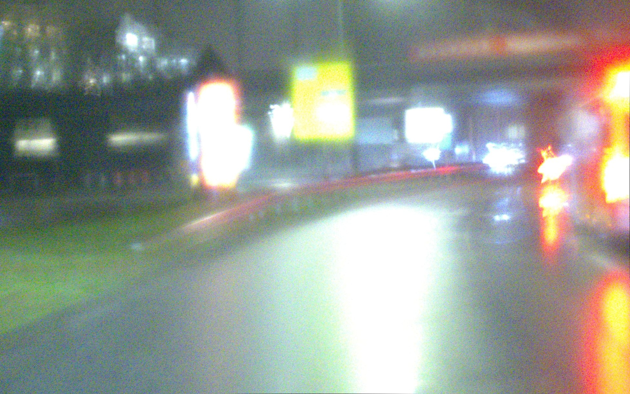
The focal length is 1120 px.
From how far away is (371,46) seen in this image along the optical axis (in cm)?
4557

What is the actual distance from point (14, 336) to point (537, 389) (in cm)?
430

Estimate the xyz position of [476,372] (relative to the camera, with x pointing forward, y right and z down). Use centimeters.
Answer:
(821, 119, 130)

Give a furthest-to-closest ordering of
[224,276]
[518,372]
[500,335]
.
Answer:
[224,276] → [500,335] → [518,372]

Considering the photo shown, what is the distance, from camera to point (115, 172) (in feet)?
223

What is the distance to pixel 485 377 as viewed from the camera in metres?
8.13

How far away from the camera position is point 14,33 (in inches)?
692

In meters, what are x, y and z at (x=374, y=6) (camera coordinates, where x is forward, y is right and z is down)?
(45.41, 2.49, -7.47)

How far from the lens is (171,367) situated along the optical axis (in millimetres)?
8309

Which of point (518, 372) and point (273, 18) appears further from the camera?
point (273, 18)

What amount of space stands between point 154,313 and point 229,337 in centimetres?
170

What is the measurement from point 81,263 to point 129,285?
2571mm

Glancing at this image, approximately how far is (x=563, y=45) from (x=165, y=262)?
4624 centimetres

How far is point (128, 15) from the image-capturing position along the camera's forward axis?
16569 mm

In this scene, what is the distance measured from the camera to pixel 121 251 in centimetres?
1743

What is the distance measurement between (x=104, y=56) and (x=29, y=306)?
9520 millimetres

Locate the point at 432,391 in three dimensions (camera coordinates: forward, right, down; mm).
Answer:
(7488, 795, 1312)

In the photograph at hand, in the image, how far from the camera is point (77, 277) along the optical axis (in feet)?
43.8

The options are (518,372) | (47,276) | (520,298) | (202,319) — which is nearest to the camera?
(518,372)

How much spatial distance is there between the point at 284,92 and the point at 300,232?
18.9 ft

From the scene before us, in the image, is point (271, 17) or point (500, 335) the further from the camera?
point (271, 17)

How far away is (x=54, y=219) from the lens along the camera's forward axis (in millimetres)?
24826

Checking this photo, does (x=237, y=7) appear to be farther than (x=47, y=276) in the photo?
Yes
